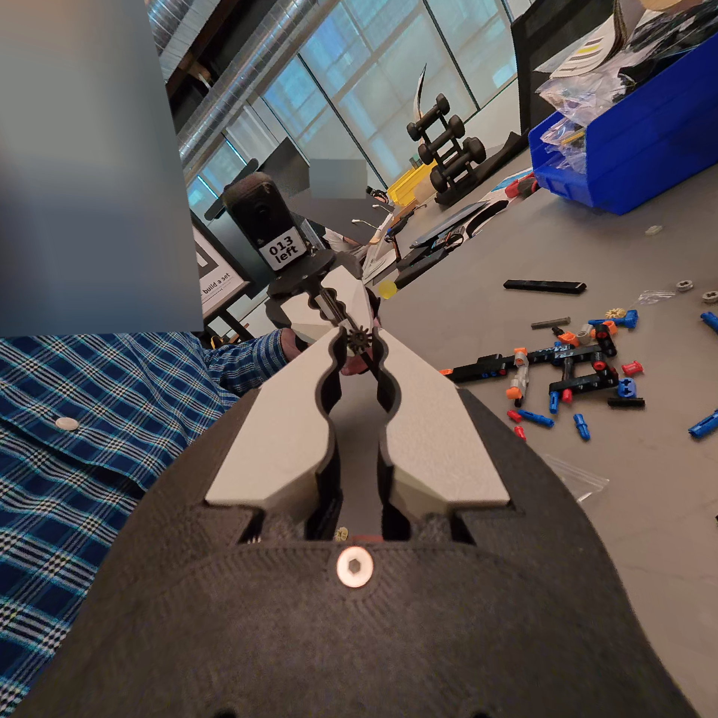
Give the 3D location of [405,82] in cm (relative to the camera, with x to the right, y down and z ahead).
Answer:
(62.6, -369.1, 402.1)

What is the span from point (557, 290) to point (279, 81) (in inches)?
212.43

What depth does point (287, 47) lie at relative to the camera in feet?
12.188

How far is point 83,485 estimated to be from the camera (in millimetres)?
189

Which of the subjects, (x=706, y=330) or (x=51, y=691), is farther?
(x=706, y=330)

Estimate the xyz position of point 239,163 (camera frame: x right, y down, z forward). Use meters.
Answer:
(-1.740, -2.854, 4.400)

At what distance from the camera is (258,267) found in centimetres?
370.0

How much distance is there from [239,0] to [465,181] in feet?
13.926

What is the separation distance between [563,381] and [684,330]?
7.4cm

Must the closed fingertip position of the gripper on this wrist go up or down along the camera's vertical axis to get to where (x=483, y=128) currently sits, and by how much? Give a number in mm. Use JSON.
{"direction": "up", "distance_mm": 3128}

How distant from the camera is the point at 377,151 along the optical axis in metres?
4.424

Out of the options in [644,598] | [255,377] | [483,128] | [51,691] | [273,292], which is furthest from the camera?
[483,128]

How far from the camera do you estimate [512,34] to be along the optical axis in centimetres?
102.6

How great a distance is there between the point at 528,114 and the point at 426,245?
0.800 meters

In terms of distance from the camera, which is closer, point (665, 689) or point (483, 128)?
point (665, 689)

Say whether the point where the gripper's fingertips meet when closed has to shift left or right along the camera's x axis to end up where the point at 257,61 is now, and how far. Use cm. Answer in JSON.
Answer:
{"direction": "left", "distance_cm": 115.3}

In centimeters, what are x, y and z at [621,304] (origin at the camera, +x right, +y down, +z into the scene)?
(20.5, -4.3, 23.5)

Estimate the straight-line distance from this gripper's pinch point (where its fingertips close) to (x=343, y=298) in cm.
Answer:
7.0

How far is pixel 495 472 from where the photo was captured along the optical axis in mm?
69

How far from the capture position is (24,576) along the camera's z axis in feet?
0.491

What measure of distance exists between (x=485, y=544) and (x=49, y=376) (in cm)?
27.6

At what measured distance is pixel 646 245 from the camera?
265mm

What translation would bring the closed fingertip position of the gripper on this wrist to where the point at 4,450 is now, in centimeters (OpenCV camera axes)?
(-20.2, 6.7, 1.8)

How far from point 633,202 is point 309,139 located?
16.962 ft

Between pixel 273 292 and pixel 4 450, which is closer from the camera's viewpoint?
pixel 4 450

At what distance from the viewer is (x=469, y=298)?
414mm

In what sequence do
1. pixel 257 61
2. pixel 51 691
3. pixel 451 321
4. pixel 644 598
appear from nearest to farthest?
1. pixel 51 691
2. pixel 644 598
3. pixel 451 321
4. pixel 257 61
